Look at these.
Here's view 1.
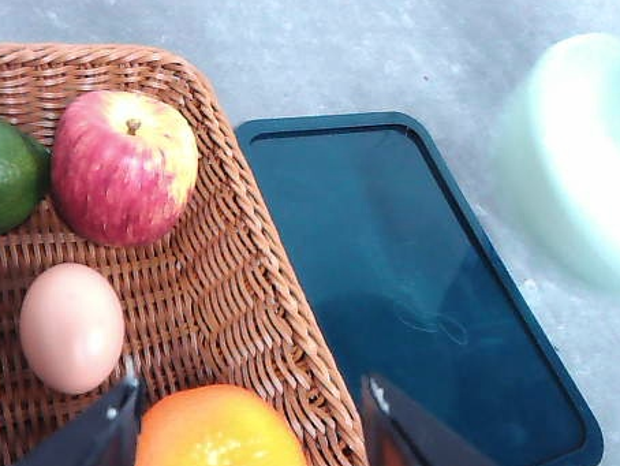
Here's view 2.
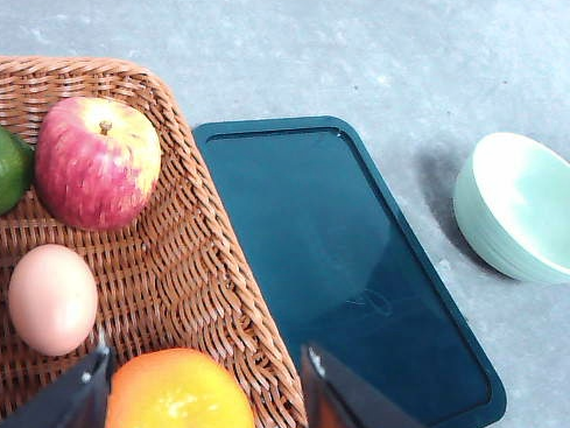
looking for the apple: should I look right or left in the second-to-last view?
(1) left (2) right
1
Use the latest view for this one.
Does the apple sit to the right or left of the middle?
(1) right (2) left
2
